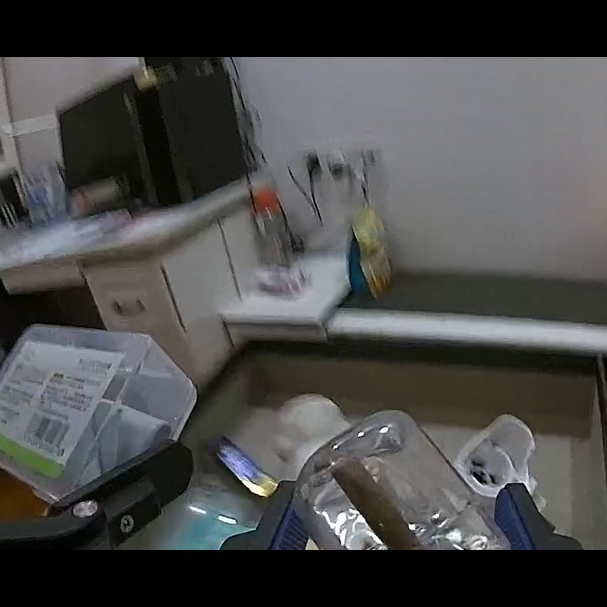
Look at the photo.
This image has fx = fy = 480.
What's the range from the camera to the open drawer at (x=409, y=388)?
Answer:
Around 13.2 inches.
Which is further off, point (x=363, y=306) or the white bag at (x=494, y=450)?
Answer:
Point (x=363, y=306) is further away.
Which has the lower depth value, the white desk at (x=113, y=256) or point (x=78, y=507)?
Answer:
That's point (x=78, y=507).
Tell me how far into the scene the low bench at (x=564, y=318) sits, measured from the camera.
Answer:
Around 38.3 inches.
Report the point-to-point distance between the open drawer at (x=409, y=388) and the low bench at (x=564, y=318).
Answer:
My estimate is 32.1 inches.
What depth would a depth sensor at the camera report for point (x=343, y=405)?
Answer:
Maybe 14.1 inches.
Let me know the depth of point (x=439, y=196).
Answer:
Estimated at 48.6 inches.
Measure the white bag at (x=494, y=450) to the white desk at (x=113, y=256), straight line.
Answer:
Straight line: 42.0 inches.
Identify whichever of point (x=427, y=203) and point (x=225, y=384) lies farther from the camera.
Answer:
Point (x=427, y=203) is further away.
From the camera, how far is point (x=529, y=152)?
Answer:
It's about 42.2 inches away.
